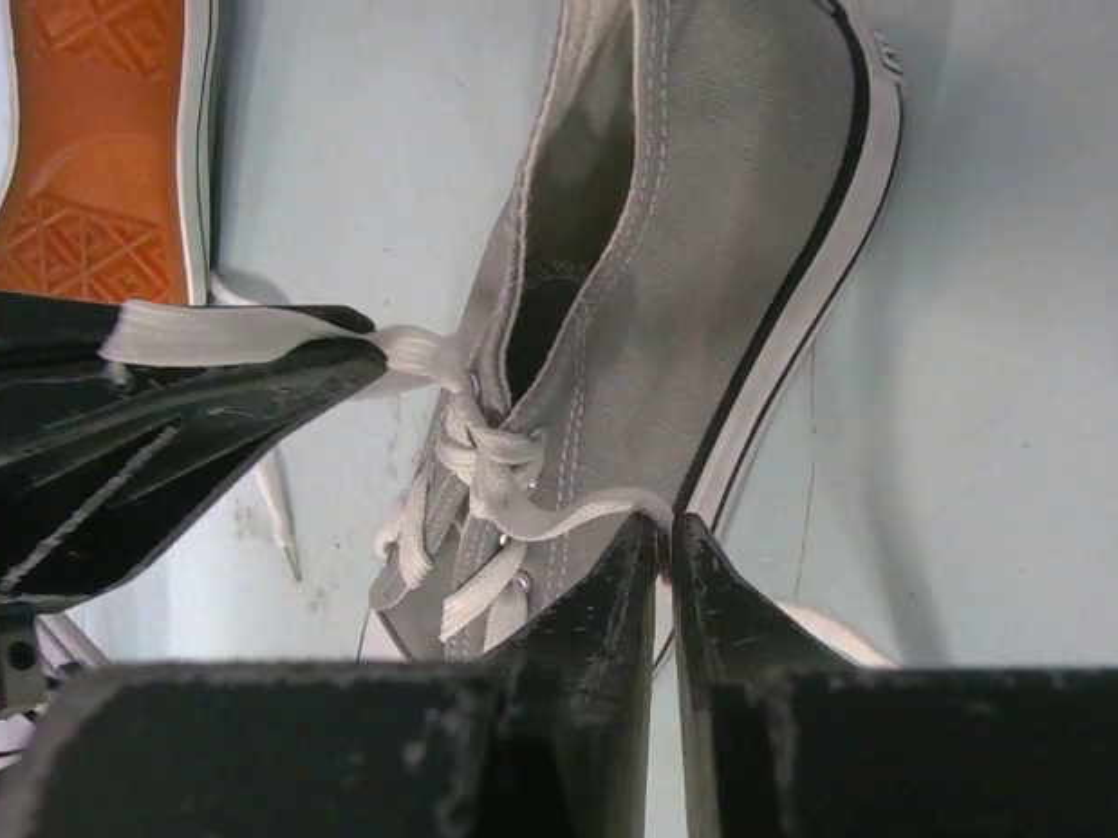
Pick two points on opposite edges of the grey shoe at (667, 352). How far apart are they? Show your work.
Real size ≈ 7.5 cm
Edge pixels: (477, 277), (777, 396)
Apparent size = √((777 - 477)² + (396 - 277)²) = 323 px
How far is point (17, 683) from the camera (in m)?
0.152
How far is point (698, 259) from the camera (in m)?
0.162
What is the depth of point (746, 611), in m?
0.094
